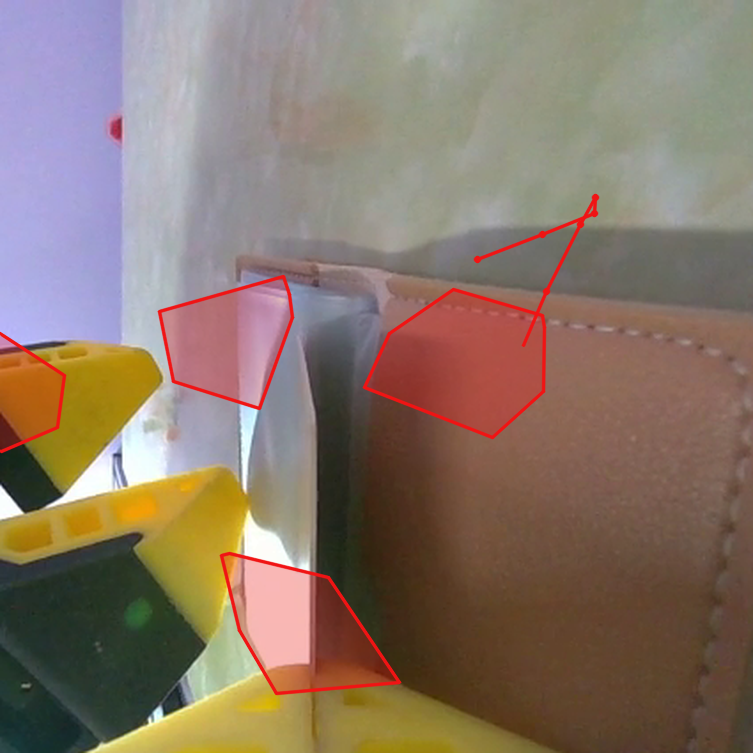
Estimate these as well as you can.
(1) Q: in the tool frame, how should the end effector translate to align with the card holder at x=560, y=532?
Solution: 2.6 centimetres right and 3.2 centimetres up in the end effector's frame.
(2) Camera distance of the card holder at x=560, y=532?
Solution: 7.2 centimetres from the camera.
